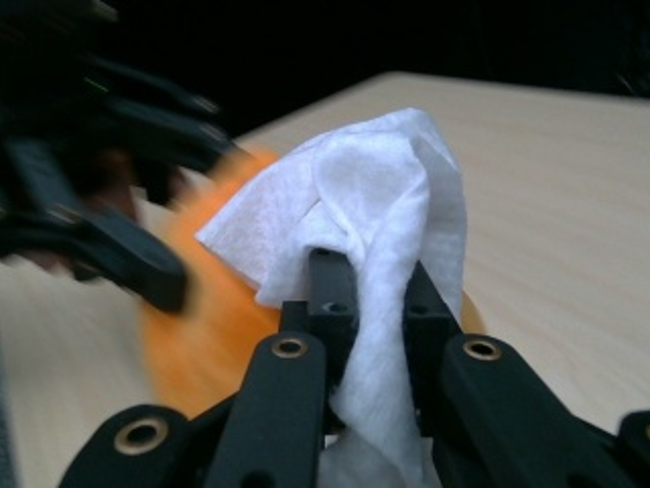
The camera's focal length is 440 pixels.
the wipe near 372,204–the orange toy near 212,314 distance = 0.056 metres
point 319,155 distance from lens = 0.094 metres
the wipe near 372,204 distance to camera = 0.089 metres
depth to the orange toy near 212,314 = 0.118 metres
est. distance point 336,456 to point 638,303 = 0.248 metres
